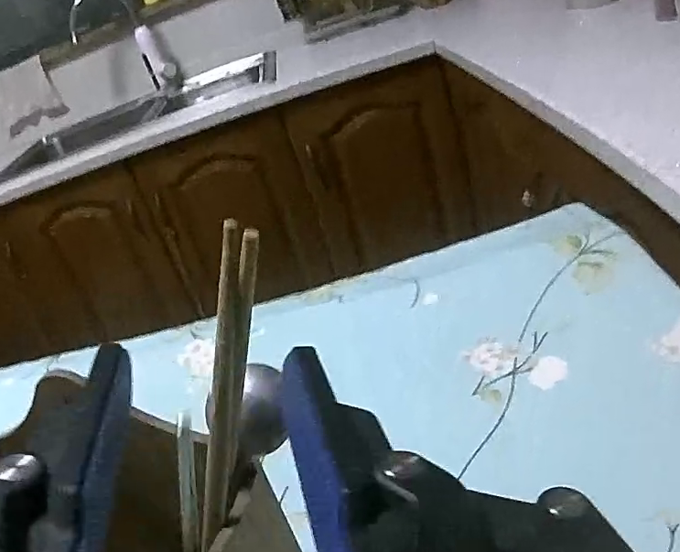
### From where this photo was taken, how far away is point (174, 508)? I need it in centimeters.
22.6 cm from the camera.

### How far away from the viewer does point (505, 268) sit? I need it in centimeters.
Around 48.5 cm.

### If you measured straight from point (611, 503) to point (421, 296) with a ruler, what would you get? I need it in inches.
10.0 in or so.

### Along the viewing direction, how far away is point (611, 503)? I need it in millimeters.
It's 278 mm away.

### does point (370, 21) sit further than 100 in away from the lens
no

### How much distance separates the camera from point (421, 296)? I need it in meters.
It's roughly 0.487 m from the lens.

